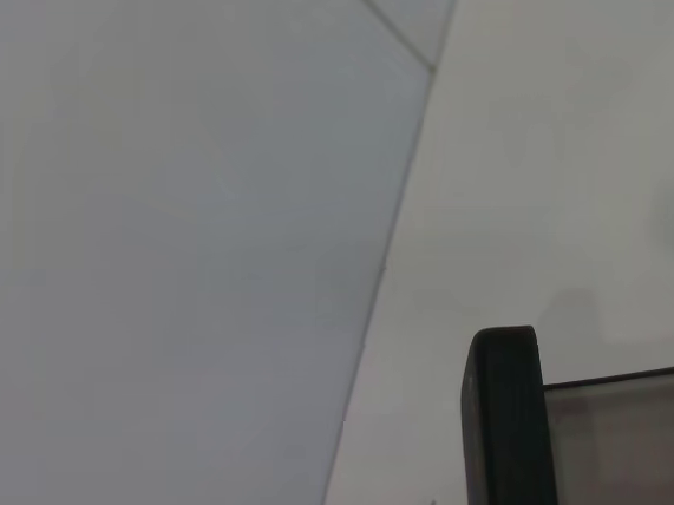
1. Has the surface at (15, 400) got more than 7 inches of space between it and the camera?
yes
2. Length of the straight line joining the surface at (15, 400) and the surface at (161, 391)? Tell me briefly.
Straight line: 2.4 inches.
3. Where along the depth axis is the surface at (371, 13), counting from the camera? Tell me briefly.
Roughly 17.1 inches.
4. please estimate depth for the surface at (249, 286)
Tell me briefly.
14.0 inches.
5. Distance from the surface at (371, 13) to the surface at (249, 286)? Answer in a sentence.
I'd say 7.5 inches.
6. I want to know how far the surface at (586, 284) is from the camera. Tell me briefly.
13.3 inches, roughly.
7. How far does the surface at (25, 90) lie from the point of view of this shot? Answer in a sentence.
It's about 11.1 inches away.
